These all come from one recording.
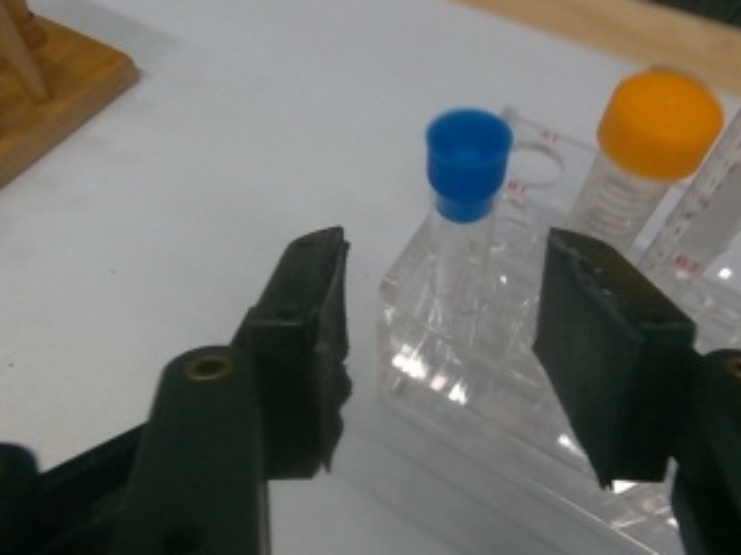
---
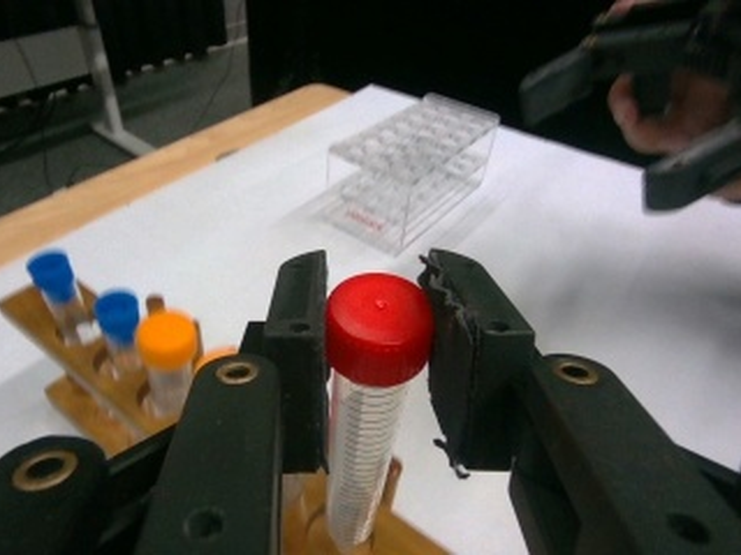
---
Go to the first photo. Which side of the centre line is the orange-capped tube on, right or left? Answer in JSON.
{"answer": "right"}
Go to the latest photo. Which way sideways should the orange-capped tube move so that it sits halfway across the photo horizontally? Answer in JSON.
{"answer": "right"}
